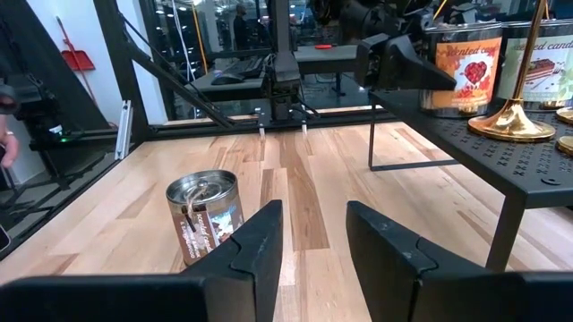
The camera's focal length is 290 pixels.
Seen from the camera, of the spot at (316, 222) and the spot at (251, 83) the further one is the spot at (251, 83).
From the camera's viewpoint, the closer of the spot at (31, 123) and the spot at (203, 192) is the spot at (203, 192).
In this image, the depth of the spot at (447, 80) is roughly 30.0 cm.
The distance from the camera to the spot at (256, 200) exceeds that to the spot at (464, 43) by 16.6 cm.
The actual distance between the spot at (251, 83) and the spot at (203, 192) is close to 85.8 cm.
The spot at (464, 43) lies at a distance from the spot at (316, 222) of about 27.0 cm.
